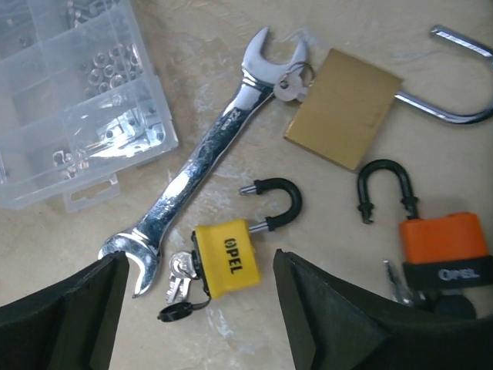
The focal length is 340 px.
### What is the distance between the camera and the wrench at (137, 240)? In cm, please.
~24.9 centimetres

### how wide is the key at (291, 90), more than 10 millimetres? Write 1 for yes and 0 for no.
1

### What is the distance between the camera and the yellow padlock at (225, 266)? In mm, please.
~215 millimetres

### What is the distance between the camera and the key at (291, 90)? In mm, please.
~230 millimetres

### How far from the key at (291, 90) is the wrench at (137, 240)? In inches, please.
~6.1 inches

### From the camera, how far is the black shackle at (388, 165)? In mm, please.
~220 millimetres

